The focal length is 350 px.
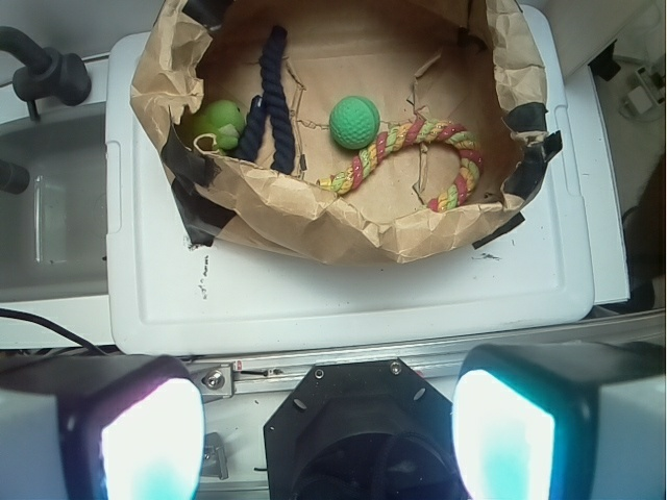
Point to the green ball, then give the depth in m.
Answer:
(355, 123), 0.274 m

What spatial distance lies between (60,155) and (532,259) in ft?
1.486

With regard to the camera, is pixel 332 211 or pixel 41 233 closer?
pixel 332 211

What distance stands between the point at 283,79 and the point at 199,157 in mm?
144

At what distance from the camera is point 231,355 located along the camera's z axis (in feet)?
0.956

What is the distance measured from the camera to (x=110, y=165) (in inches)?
11.95

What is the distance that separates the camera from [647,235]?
0.287 m

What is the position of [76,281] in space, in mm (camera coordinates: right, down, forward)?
(-228, 25, 314)

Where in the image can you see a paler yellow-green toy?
(216, 123)

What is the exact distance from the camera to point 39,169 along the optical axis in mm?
324

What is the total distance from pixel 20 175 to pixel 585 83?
552 mm

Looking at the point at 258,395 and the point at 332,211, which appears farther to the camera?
the point at 258,395

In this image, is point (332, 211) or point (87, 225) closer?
point (332, 211)

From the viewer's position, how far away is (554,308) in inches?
11.14

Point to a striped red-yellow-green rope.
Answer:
(415, 131)

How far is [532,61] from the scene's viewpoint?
7.38 inches

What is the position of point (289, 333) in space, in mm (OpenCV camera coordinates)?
(-23, 66, 286)

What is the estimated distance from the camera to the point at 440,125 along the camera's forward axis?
0.899ft

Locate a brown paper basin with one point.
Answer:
[313,224]

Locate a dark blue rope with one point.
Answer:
[269,90]

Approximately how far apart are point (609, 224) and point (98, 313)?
0.471 meters

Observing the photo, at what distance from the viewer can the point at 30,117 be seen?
32.1 cm
